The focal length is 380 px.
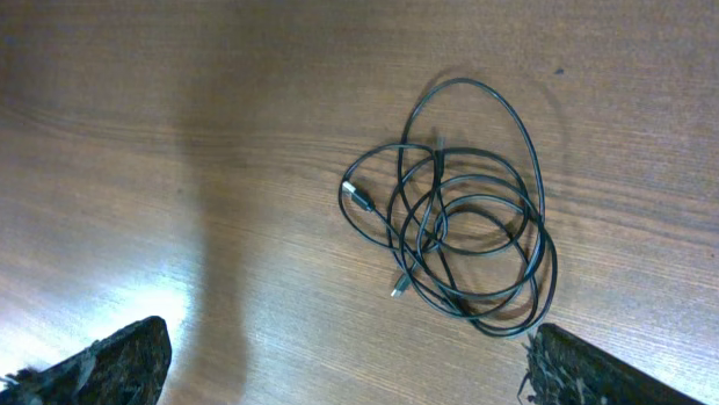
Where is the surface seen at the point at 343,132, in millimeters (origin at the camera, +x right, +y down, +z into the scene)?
(-14, -63, 341)

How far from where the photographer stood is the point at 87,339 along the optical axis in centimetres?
45.6

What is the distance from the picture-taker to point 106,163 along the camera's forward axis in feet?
1.472

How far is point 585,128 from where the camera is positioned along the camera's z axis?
27.5cm

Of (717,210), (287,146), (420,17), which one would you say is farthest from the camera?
(287,146)

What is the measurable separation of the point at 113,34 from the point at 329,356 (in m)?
0.452

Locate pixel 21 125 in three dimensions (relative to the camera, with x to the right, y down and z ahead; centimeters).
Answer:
(-46.7, -10.6, 50.8)

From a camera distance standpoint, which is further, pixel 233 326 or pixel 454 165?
pixel 233 326

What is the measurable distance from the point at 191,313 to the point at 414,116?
307 mm

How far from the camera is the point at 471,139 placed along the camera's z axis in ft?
0.994

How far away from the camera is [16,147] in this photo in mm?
510

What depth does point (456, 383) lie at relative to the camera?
0.999ft

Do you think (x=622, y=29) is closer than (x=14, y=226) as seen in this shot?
Yes

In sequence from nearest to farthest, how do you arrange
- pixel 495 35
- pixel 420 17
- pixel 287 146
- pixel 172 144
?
1. pixel 495 35
2. pixel 420 17
3. pixel 287 146
4. pixel 172 144

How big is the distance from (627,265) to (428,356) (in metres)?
0.163

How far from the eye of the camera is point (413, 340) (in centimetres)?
31.7

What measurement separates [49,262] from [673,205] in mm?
665

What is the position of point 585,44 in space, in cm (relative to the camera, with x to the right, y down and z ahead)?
(16.6, -11.6, 27.6)

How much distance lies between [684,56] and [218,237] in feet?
1.354

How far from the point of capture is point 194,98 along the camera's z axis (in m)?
0.403

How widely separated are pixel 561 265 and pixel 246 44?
35.1cm

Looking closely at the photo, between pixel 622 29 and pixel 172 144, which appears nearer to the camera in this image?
pixel 622 29

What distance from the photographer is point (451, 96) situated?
0.309 metres
